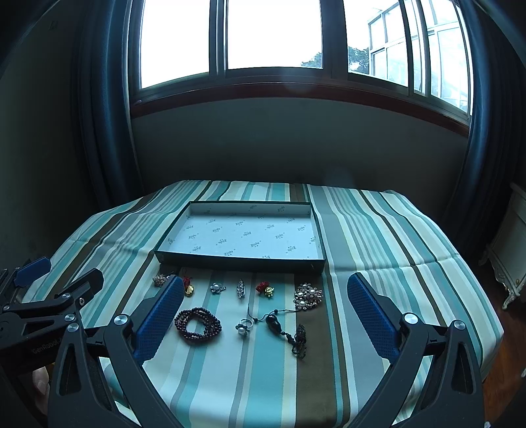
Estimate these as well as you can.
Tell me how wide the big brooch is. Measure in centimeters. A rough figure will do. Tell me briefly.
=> Probably around 5 centimetres.
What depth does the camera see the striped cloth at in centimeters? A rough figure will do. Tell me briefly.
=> Maybe 46 centimetres.
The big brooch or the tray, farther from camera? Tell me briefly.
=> The tray is deeper.
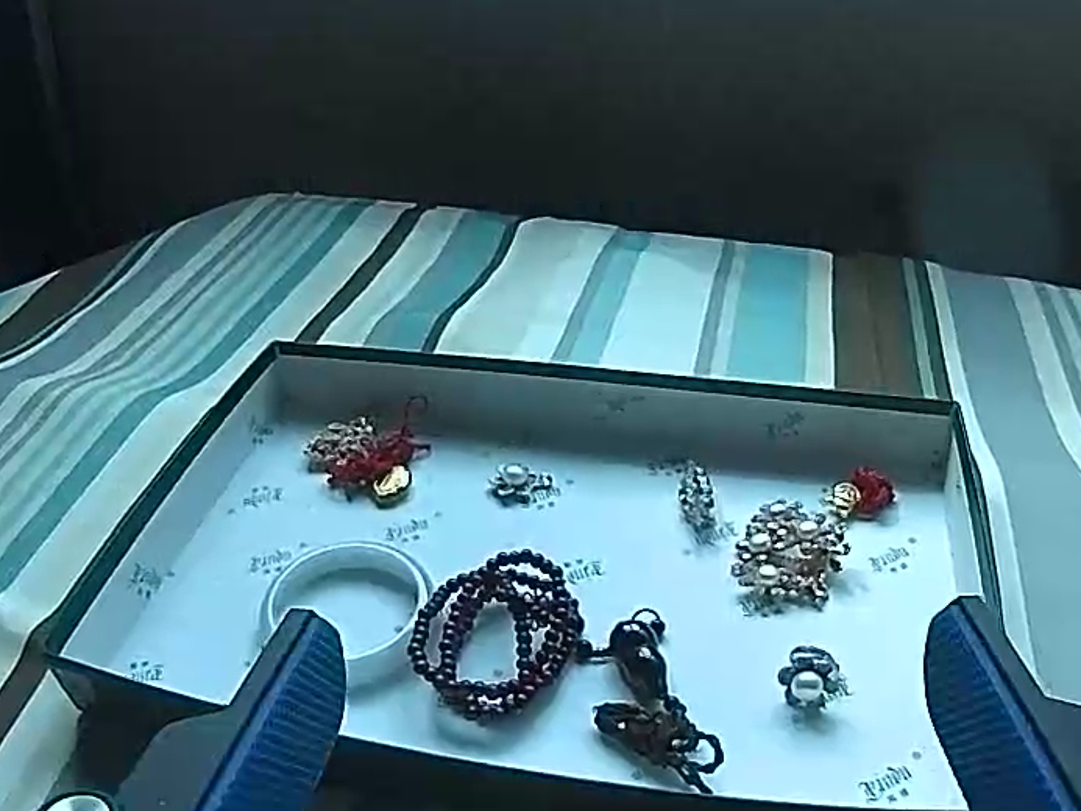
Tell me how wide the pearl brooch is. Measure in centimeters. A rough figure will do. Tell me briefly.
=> Probably around 4 centimetres.
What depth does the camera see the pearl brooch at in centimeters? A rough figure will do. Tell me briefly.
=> Maybe 37 centimetres.
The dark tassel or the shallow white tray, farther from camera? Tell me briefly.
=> The shallow white tray is deeper.
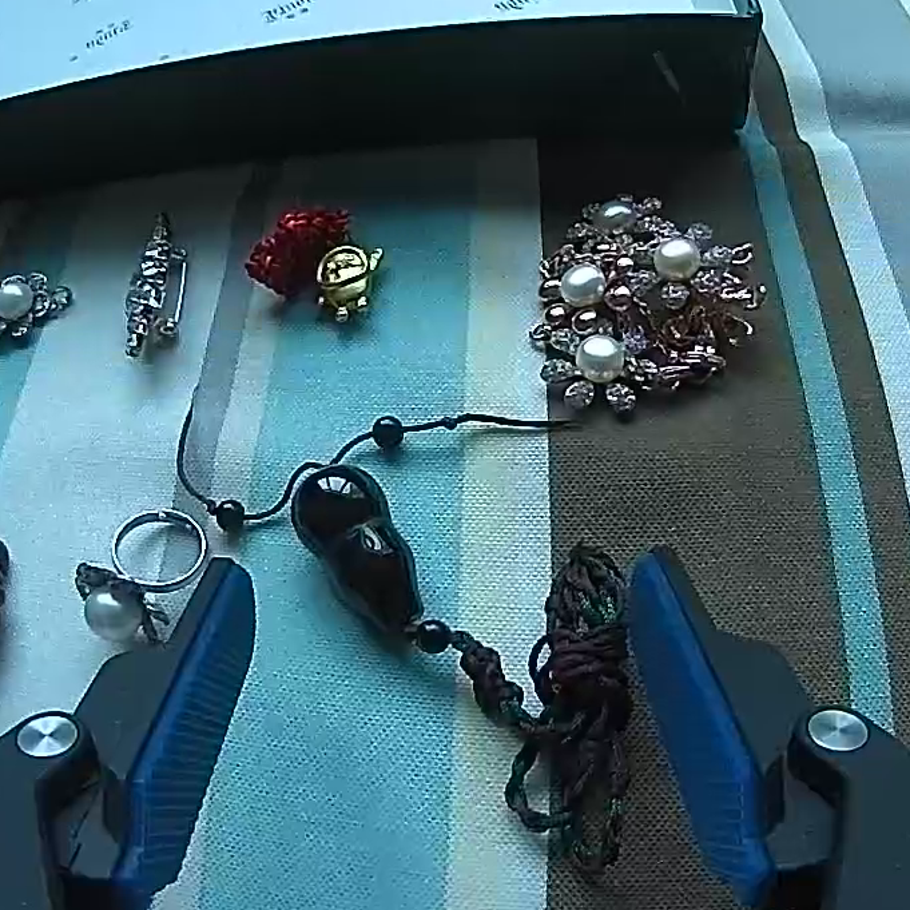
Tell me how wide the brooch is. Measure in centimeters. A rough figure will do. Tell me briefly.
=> Probably around 5 centimetres.
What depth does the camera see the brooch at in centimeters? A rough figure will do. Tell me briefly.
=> Maybe 16 centimetres.
